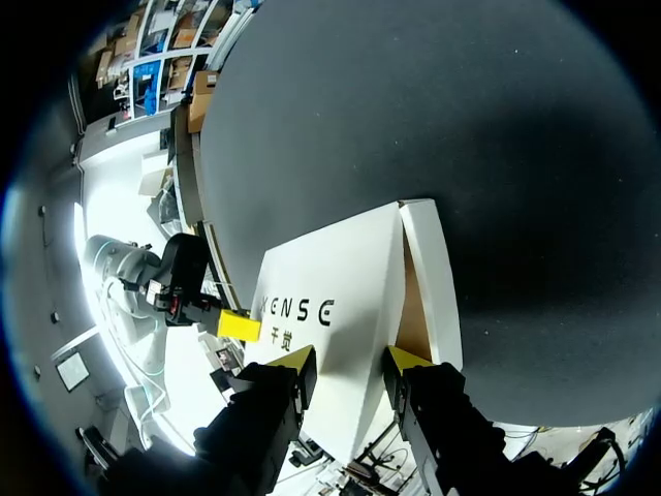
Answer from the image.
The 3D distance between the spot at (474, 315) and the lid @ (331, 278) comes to 109 millimetres.
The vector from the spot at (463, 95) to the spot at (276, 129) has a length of 223 millimetres.
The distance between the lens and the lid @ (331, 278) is 151 millimetres.
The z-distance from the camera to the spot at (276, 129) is 228 millimetres.
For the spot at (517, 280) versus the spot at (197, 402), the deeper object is the spot at (197, 402).
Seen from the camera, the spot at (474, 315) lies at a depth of 136 millimetres.
